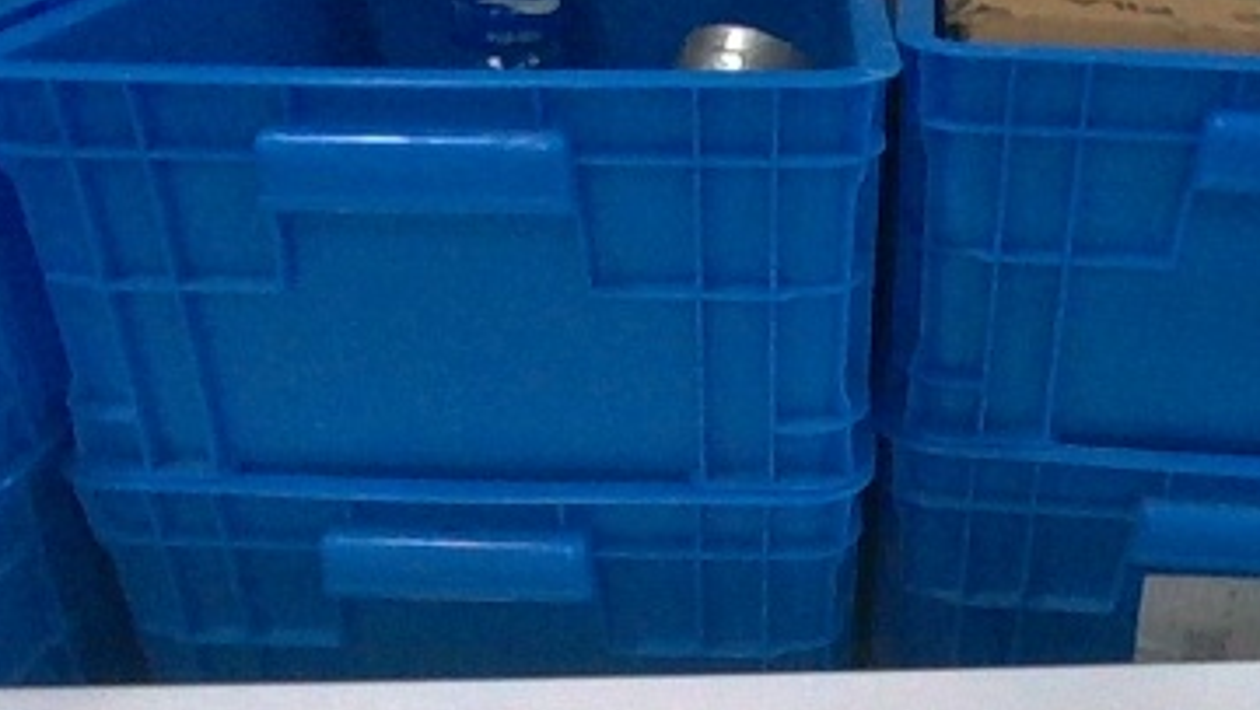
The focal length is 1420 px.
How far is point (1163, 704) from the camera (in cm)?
51.5
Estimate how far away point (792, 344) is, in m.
0.516
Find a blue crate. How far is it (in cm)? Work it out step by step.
Pixel: (344, 253)
Opposite edges: (19, 183), (873, 183)
Span in pixels = 873 - 19 = 854 px
True span ≈ 29.0 cm
Distance = focal length × true span / span in pixels = 1420 × 29.0 / 854 = 48.2 cm
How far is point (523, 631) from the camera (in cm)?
57.8
